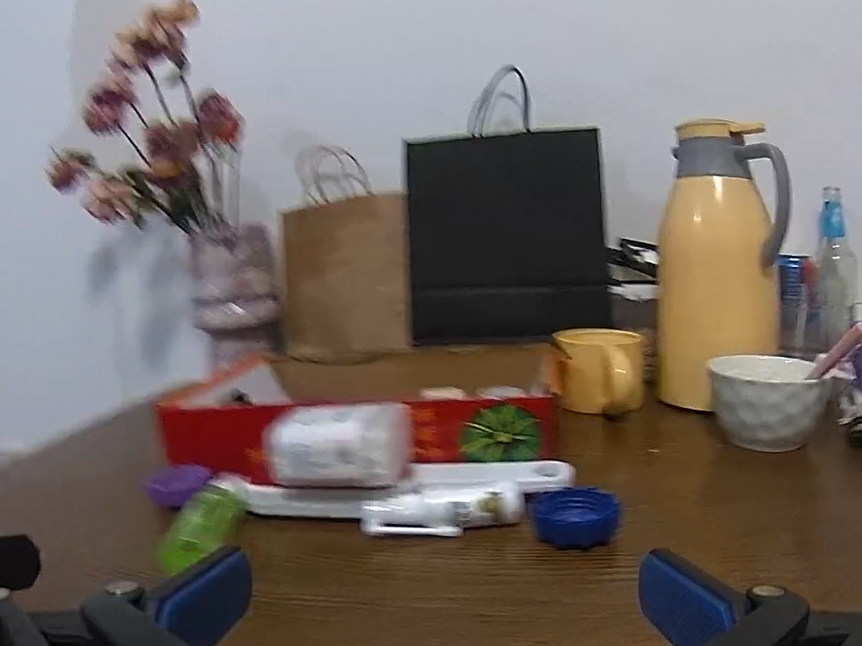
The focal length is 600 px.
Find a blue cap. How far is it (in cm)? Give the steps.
Pixel: (575, 517)
Edges: (531, 518), (620, 518)
Span in pixels = 620 − 531 = 89 px
Actual span ≈ 5.3 cm
Depth = focal length × actual span / span in pixels = 600 × 5.3 / 89 = 35.7 cm
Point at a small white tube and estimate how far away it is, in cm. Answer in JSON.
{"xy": [447, 511], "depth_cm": 36.6}
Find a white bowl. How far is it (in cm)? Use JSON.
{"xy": [767, 401], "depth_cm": 43.3}
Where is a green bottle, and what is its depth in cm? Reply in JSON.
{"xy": [202, 527], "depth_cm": 32.9}
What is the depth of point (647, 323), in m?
0.692
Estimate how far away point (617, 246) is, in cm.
72.4
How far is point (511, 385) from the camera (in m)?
0.639
